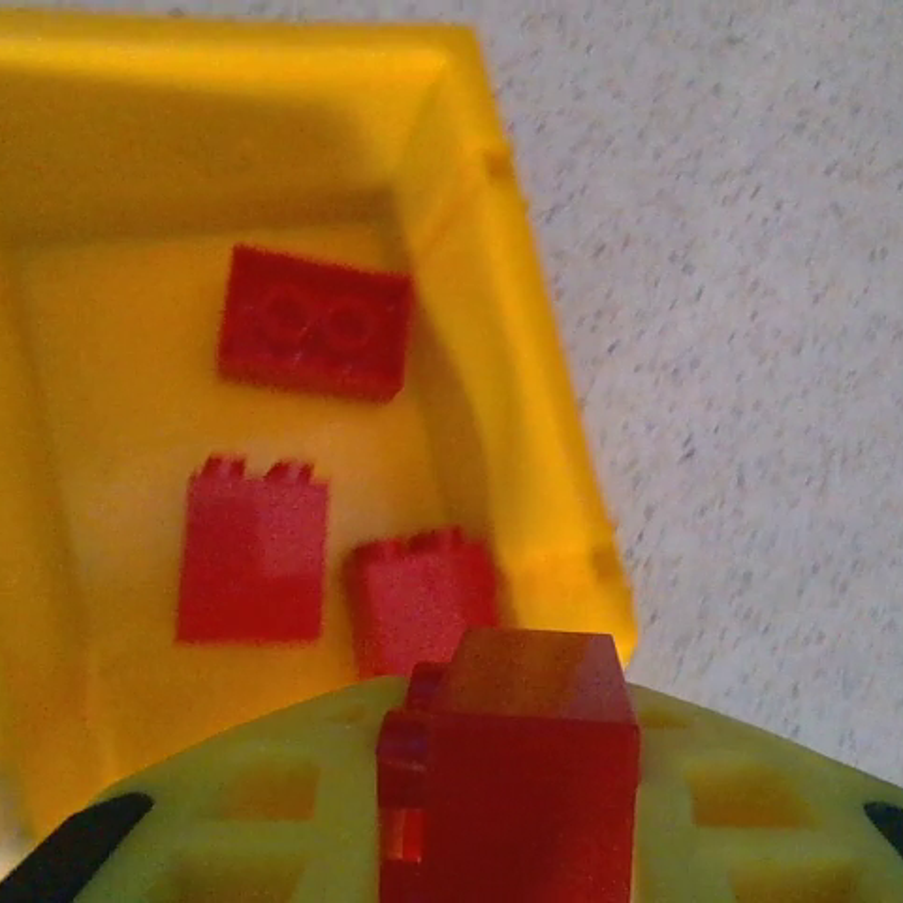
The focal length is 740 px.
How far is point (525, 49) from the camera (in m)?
0.261
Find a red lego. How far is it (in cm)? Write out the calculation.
Location: (309, 324)
Edge pixels: (225, 311), (407, 341)
Size in the image = √((407 - 225)² + (341 - 311)²) = 184 px
Real size ≈ 4.7 cm
Depth = focal length · real size / size in the image = 740 · 4.7 / 184 = 18.9 cm
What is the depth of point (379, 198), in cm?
20.8
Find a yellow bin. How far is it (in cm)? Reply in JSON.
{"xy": [87, 160], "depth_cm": 15.9}
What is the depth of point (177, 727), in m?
0.184
